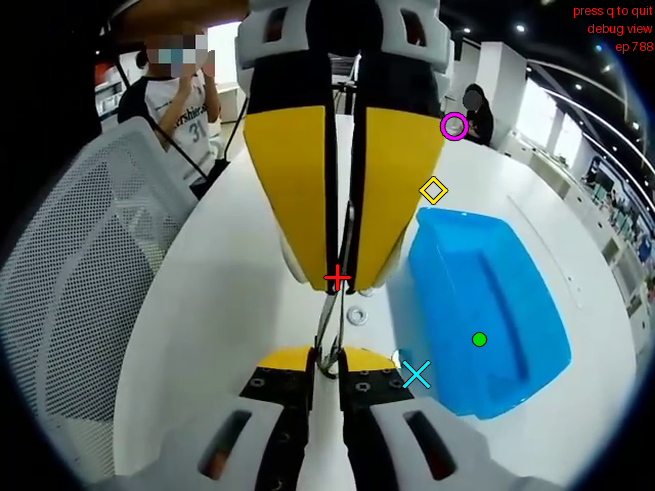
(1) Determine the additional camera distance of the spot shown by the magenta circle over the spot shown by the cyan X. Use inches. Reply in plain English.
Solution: From the viewpoint, the spot shown by the magenta circle is farther than the spot shown by the cyan X by approximately 70.3 in.
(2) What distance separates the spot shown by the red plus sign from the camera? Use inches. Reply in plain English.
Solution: In camera coordinates, the spot shown by the red plus sign has a depth of 2.3 in.
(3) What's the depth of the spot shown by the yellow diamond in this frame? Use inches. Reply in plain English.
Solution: By my estimate, the spot shown by the yellow diamond is 12.1 in from the camera.
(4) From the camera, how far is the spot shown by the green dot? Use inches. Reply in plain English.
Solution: The range from the camera to the spot shown by the green dot is 5.6 in.
